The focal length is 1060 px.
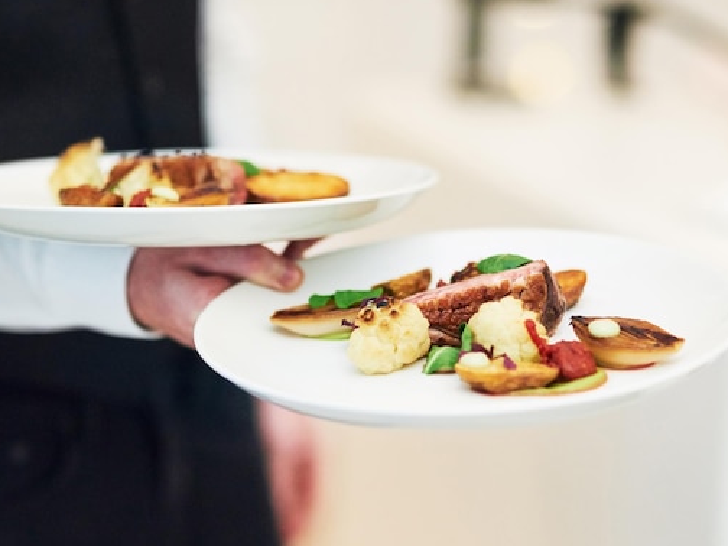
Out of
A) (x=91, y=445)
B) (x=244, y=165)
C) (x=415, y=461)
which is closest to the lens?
(x=244, y=165)

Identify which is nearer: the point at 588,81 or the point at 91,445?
the point at 91,445

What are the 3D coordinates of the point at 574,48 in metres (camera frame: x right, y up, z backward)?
(0.38, 0.40, -1.90)

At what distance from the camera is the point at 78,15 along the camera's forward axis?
101 cm

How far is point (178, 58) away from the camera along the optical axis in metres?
1.08

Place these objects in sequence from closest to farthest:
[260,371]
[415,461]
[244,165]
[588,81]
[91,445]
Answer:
1. [260,371]
2. [244,165]
3. [91,445]
4. [415,461]
5. [588,81]

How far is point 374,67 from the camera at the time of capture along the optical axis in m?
2.28

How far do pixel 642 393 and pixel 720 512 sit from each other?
61 centimetres

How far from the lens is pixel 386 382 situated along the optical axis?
530 millimetres

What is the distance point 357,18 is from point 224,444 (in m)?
1.30

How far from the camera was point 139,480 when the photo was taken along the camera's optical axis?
1098 mm

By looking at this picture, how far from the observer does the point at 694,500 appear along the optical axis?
1.04m

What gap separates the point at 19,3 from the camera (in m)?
0.97

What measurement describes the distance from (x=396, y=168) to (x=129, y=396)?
1.58 feet

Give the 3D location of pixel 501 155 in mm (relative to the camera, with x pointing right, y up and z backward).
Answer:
(190, 163, -1466)

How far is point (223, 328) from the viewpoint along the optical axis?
0.59 m

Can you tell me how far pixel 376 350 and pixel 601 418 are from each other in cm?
65

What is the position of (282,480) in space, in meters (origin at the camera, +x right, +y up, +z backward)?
(-0.10, -0.24, -1.23)

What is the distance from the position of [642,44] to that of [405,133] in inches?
17.2

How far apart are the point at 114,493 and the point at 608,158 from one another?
83cm

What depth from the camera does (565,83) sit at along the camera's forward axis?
73.1 inches

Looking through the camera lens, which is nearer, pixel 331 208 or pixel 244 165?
pixel 331 208

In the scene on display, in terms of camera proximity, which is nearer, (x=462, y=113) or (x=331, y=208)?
(x=331, y=208)
